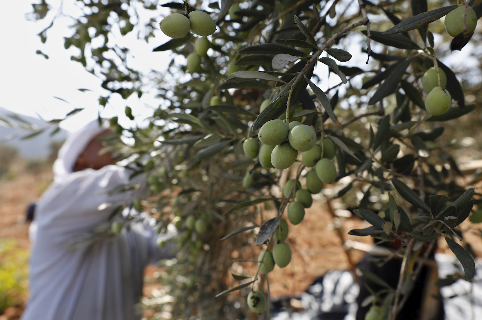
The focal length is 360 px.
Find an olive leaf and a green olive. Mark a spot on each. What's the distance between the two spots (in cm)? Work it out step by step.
Olive leaf: pixel (420, 20), depth: about 22.2 cm
Green olive: pixel (459, 21), depth: about 21.8 cm
Offset in the image plane: about 2.2 cm
Depth offset = 22.2 - 21.8 = 0.4 cm
Total distance = sqrt(offset in the image plane^2 + depth offset^2) = sqrt(2.2^2 + 0.4^2) = 2.2 cm
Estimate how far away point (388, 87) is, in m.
0.286
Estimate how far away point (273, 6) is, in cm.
33.0
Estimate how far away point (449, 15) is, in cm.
22.3
